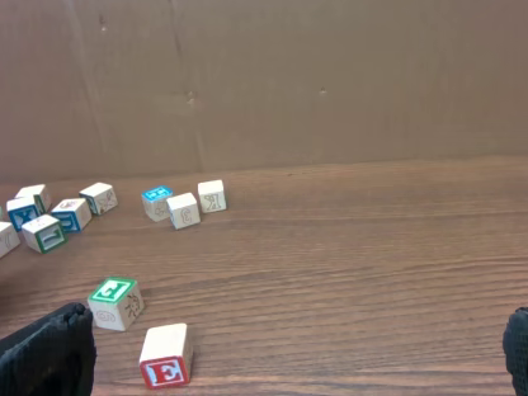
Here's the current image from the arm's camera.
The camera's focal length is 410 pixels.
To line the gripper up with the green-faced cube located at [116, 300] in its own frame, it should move 16.1 cm to the left and 16.3 cm down.
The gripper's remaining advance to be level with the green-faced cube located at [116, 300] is 19.3 cm.
